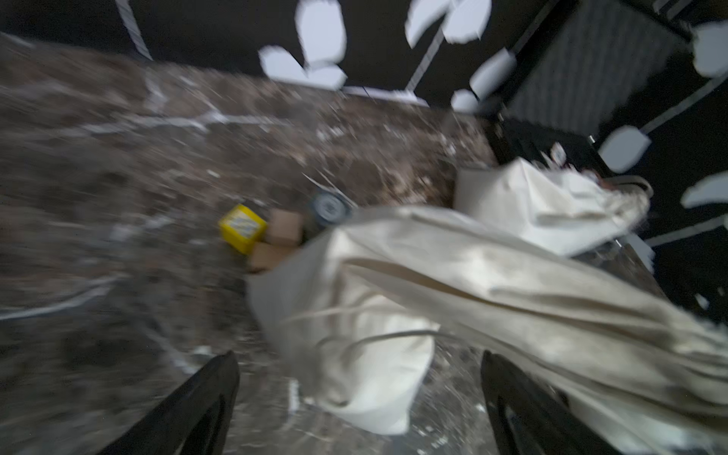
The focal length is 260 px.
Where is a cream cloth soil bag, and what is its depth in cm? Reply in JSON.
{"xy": [552, 207], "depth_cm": 33.5}
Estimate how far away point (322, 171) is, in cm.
34.5
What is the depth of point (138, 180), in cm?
26.0
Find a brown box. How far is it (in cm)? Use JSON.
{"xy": [284, 232], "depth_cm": 25.4}
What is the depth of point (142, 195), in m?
0.255
